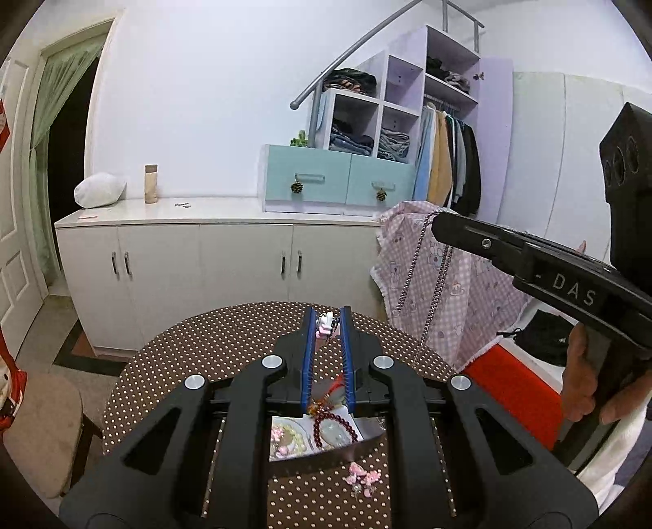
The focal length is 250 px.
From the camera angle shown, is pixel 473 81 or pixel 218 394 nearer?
pixel 218 394

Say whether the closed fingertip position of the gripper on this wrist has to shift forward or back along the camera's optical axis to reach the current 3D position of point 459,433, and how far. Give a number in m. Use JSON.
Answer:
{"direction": "back", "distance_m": 0.083}

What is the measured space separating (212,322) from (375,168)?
3.194 ft

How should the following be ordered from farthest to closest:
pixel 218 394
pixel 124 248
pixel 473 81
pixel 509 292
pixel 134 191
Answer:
pixel 473 81, pixel 134 191, pixel 509 292, pixel 124 248, pixel 218 394

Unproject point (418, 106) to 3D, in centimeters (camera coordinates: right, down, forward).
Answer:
(47.7, -76.2, 110.0)

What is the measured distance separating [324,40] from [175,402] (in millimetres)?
1673

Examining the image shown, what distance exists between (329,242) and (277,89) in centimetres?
90.2

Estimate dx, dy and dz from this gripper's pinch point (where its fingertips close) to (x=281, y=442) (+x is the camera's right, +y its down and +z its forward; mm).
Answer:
(-55, 194, 103)

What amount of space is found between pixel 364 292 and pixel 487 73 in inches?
62.63

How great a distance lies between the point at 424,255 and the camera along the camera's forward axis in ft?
3.155

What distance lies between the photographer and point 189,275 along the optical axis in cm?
90.9

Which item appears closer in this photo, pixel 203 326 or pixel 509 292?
pixel 203 326

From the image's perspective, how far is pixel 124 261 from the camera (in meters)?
0.783

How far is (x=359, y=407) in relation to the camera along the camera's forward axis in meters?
0.065

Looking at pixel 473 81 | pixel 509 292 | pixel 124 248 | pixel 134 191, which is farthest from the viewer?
pixel 473 81

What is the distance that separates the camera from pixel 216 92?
1.052m

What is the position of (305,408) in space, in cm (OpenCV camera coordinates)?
(-0.7, 4.8, 6.6)

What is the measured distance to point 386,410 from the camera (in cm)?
6.4

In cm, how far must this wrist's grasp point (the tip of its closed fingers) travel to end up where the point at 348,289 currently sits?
107.8

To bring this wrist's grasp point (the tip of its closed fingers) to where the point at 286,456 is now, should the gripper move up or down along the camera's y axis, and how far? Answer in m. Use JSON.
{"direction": "down", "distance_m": 0.203}

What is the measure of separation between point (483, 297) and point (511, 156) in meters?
0.900

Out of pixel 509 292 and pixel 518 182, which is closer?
pixel 509 292

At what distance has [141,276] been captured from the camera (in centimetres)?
83.1

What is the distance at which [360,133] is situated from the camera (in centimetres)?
120.3

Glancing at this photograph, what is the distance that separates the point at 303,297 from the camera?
1.125 meters

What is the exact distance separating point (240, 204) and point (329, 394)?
3.446 ft

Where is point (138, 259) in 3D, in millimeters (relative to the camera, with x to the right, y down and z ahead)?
(-762, 29, 806)
